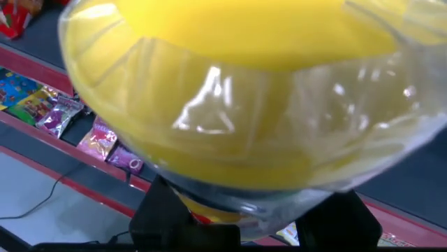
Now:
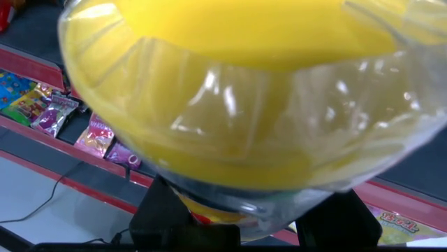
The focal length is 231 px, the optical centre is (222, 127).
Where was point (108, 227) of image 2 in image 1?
[104, 229]
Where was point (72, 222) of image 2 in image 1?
[69, 222]
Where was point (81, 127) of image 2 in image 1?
[85, 129]
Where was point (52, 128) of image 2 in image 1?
[56, 129]
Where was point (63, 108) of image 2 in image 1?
[69, 109]
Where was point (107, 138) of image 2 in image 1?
[110, 142]
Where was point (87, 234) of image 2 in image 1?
[83, 236]
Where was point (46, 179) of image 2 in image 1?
[46, 178]
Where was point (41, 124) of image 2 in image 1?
[46, 125]
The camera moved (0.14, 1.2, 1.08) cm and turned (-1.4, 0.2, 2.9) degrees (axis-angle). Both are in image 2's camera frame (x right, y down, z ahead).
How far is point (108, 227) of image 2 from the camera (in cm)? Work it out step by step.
Match in image 1: (104, 229)
Lens distortion: small
Without the rotation = (104, 229) rotated by (1.4, -0.2, -2.9) degrees = (109, 228)
Disparity in x = 109 - 108 = 1 px, too small to triangulate
Estimated depth ≈ 105.8 cm
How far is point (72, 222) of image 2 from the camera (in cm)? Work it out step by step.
Match in image 1: (69, 222)
Lens distortion: small
Without the rotation = (69, 222) rotated by (1.4, -0.2, -2.9) degrees = (74, 223)
Disparity in x = 74 - 72 = 2 px, too small to triangulate
Estimated depth ≈ 105.7 cm
